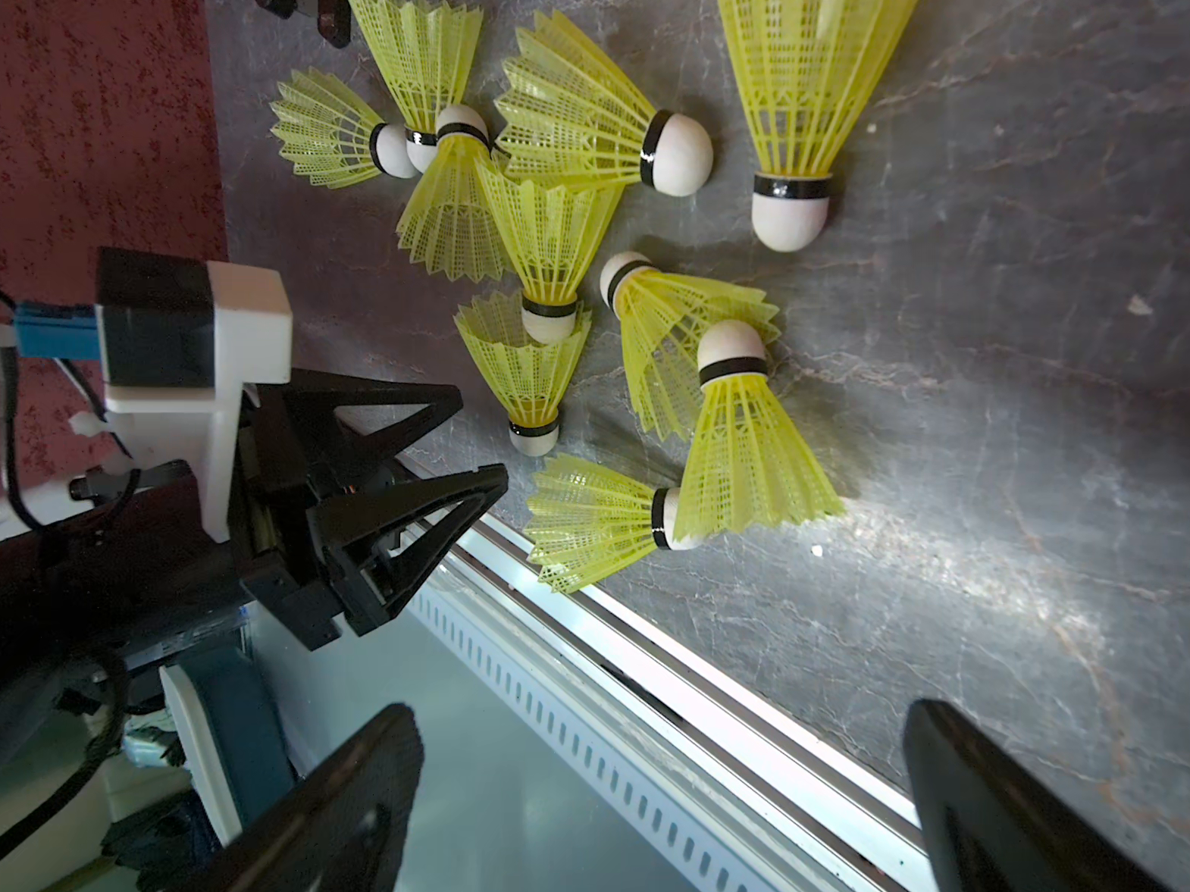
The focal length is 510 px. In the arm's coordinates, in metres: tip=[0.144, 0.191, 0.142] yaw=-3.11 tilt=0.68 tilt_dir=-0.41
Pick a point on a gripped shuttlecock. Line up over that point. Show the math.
Gripped shuttlecock: at (586, 134)
Spot straight below the gripper: (865, 528)
Offset right in the picture: about -0.104 m
Offset up in the picture: about 0.140 m
Picture right, in the arm's axes = (cos(yaw), sin(yaw)) = (cos(-3.11), sin(-3.11)) = (-1.000, -0.032)
Picture up, in the arm's axes = (-sin(yaw), cos(yaw)) = (0.032, -1.000)
Move = offset right * picture right + offset up * picture up = -0.104 * (-1.000, -0.032) + 0.140 * (0.032, -1.000) = (0.108, -0.137) m
New position = tip + move = (0.144, 0.191) + (0.108, -0.137) = (0.252, 0.054) m
Length of the move = sqrt(0.108^2 + (-0.137)^2) = 0.174 m
Already lined up (within 0.02 m)? 0.174 >= 0.02, so no
